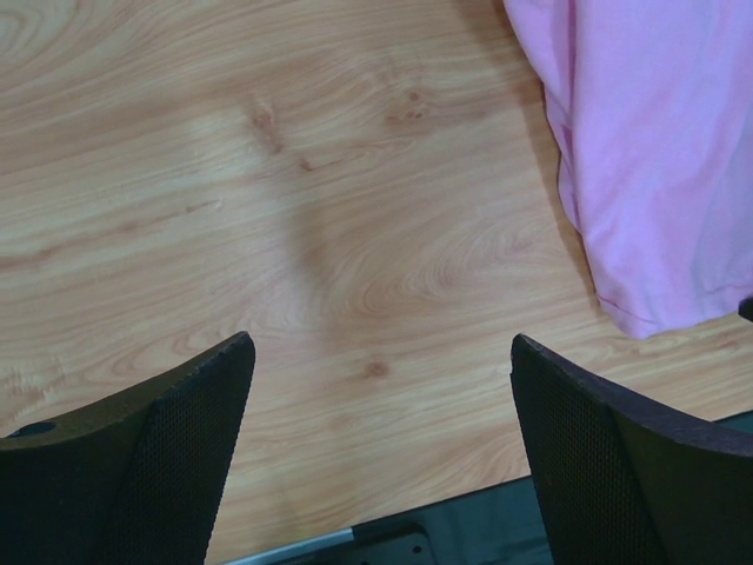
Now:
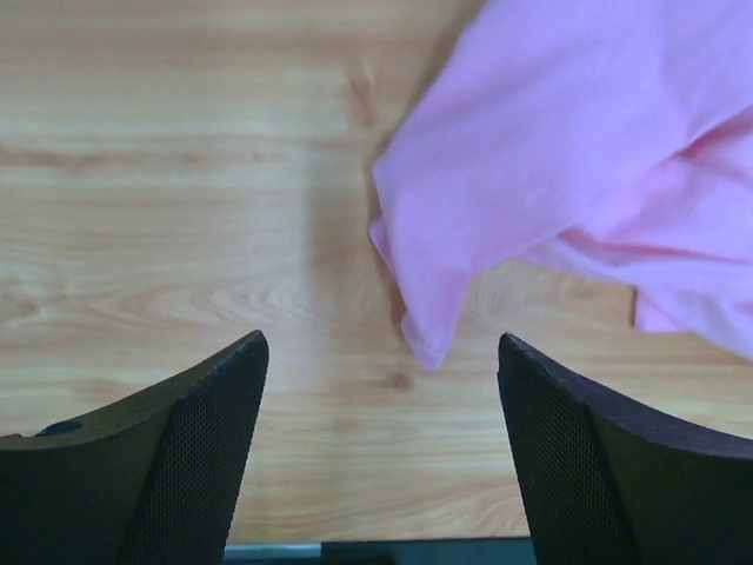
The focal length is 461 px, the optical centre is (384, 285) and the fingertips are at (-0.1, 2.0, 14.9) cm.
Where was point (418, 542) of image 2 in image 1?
[437, 504]
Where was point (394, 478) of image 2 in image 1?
[399, 454]
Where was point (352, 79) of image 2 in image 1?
[251, 115]
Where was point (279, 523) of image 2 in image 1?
[309, 519]
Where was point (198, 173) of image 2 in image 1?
[142, 237]
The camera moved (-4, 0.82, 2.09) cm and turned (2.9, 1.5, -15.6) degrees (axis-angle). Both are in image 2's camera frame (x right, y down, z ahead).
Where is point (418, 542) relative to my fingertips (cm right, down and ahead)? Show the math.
In image 1: (437, 504)
Lens distortion: small
With the camera's turn undone = (437, 504) rotated by (-2.9, -1.5, 15.6) degrees = (361, 538)
Shift in x = 361 - 418 = -57 px
Pixels from centre = 361 - 384 = -23 px
Depth = (focal length * move right - pixels from centre * move ahead) / shift = (461 * (-4) - (-23) * 2.09) / (-57) = (-1844 - (-48.07)) / (-57) = -1795.93 / (-57) = 31.5 cm
Right of the camera = (x - centre x) * depth / focal length = (418 - 384) * 31.5 / 461 = 2.3 cm
Down from the camera = (y - centre y) * depth / focal length = (542 - 285) * 31.5 / 461 = 17.6 cm
From the fingertips = (right, down, depth) - fingertips = (2.3, 17.6, 31.5) - (-0.1, 2.0, 14.9) = (2.4, 15.6, 16.6) cm
Between the fingers? no
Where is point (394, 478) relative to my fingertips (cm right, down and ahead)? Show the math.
In image 1: (399, 454)
Lens distortion: small
With the camera's turn undone = (399, 454) rotated by (-2.9, -1.5, 15.6) degrees = (337, 477)
Shift in x = 337 - 394 = -57 px
Pixels from centre = 337 - 384 = -47 px
Depth = (focal length * move right - pixels from centre * move ahead) / shift = (461 * (-4) - (-47) * 2.09) / (-57) = (-1844 - (-98.23)) / (-57) = -1745.77 / (-57) = 30.6 cm
Right of the camera = (x - centre x) * depth / focal length = (394 - 384) * 30.6 / 461 = 0.7 cm
Down from the camera = (y - centre y) * depth / focal length = (478 - 285) * 30.6 / 461 = 12.8 cm
From the fingertips = (right, down, depth) - fingertips = (0.7, 12.8, 30.6) - (-0.1, 2.0, 14.9) = (0.8, 10.8, 15.7) cm
Between the fingers? no
